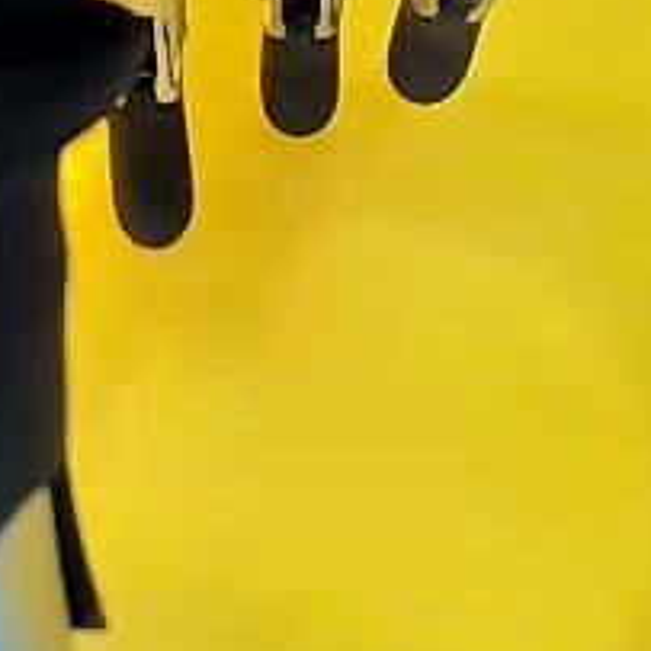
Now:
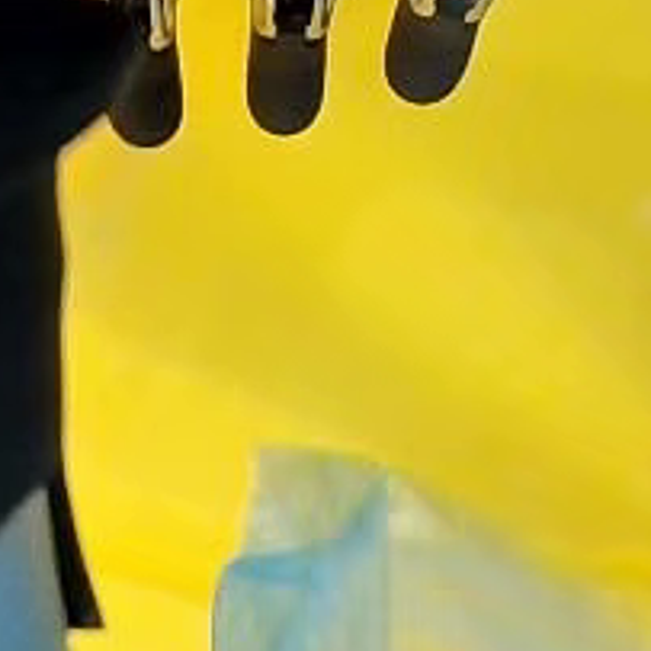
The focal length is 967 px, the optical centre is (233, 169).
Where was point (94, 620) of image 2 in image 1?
on the gripper
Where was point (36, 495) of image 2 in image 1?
on the gripper
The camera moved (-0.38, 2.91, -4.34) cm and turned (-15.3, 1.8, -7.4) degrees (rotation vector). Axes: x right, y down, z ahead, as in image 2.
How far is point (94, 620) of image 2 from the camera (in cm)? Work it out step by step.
Same point in image 1: it moves with the camera, so can't triangulate
Depth ≈ 7.9 cm
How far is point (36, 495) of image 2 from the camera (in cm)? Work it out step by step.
Same point in image 1: it moves with the camera, so can't triangulate
Depth ≈ 6.7 cm
